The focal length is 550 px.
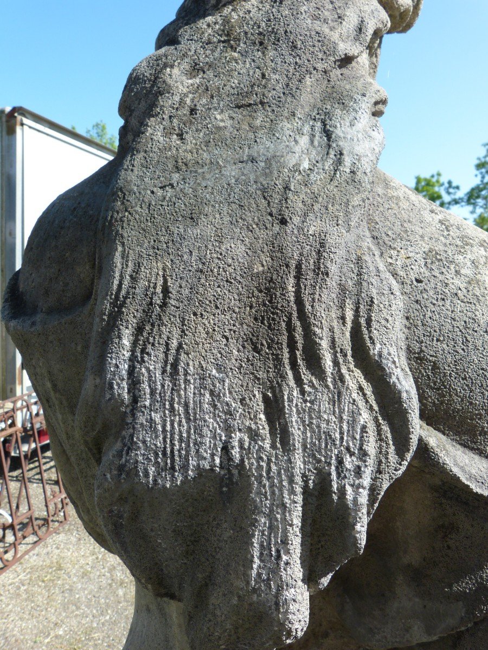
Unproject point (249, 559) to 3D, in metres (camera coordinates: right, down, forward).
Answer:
(0.01, 0.35, 0.83)

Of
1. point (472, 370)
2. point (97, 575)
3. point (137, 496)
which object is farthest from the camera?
point (97, 575)

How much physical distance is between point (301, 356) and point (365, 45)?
640 millimetres

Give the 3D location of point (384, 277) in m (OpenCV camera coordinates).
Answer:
(0.23, -0.08, 0.92)

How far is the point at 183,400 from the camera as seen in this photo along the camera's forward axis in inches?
32.6

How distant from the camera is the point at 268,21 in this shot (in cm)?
104

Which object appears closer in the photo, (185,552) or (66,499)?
(185,552)

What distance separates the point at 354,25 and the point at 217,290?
0.61m

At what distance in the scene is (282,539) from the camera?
0.83 meters

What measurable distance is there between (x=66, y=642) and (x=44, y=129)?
394cm

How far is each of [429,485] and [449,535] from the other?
0.41 feet

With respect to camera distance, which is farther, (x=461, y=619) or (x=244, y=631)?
(x=461, y=619)

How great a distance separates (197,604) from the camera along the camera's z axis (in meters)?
0.89

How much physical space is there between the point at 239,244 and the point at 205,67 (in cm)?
39

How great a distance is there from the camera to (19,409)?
3.81 meters

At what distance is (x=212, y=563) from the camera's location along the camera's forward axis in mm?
860

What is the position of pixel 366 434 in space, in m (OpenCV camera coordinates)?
(0.19, 0.17, 0.85)

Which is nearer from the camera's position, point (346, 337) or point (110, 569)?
point (346, 337)

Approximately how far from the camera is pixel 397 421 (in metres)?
0.89

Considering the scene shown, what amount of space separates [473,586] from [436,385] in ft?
1.39

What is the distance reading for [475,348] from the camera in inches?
39.5

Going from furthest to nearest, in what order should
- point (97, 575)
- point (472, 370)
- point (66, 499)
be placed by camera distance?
point (66, 499) > point (97, 575) > point (472, 370)

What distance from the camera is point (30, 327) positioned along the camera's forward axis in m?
1.03
